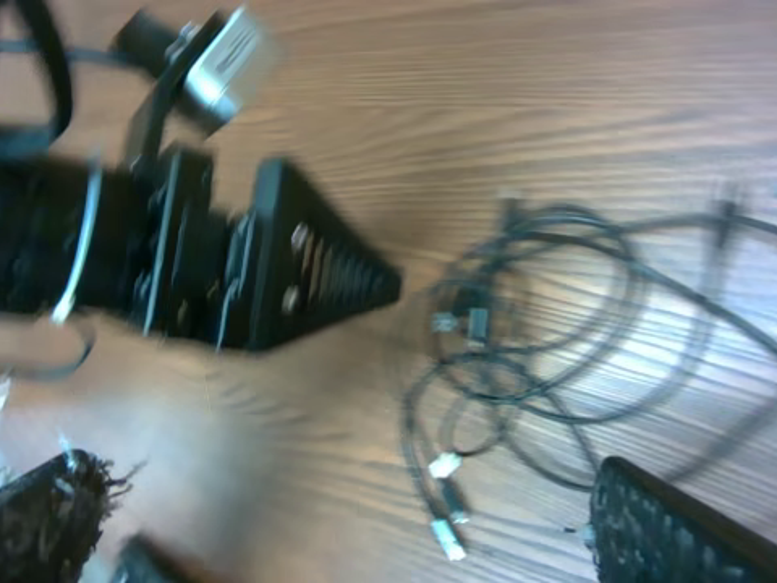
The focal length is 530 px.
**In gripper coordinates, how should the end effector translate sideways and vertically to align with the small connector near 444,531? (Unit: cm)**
right: 6.4 cm and down: 25.1 cm

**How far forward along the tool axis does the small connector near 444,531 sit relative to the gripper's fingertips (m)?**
~0.205 m

